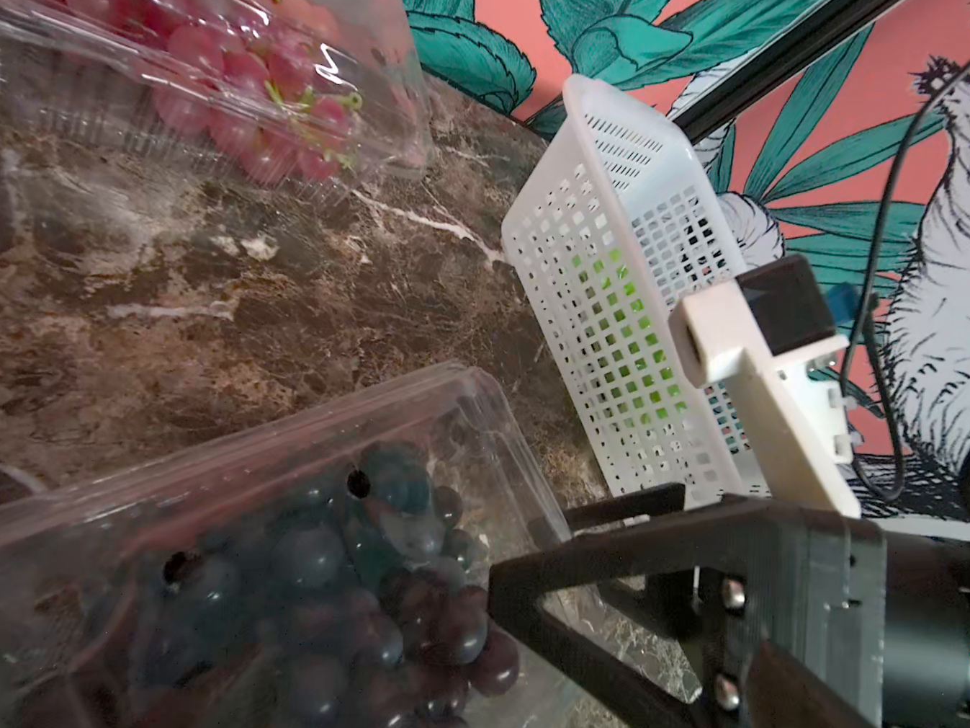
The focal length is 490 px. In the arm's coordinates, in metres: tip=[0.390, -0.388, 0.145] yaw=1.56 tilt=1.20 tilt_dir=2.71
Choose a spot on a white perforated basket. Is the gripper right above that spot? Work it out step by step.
White perforated basket: at (621, 310)
Where the gripper would land: (251, 686)
Offset right in the image ≈ 0.142 m
Offset up in the image ≈ 0.195 m
Image right, in the arm's axes = (cos(yaw), sin(yaw)) = (cos(1.56), sin(1.56)) = (0.011, 1.000)
Image up, in the arm's axes = (-sin(yaw), cos(yaw)) = (-1.000, 0.011)
Move = offset right * image right + offset up * image up = 0.142 * (0.011, 1.000) + 0.195 * (-1.000, 0.011) = (-0.193, 0.144) m
New position = tip + move = (0.390, -0.388) + (-0.193, 0.144) = (0.197, -0.244) m
Distance to move = sqrt((-0.193)^2 + 0.144^2) = 0.241 m
Lined up (within 0.02 m)? 0.241 >= 0.02, so no
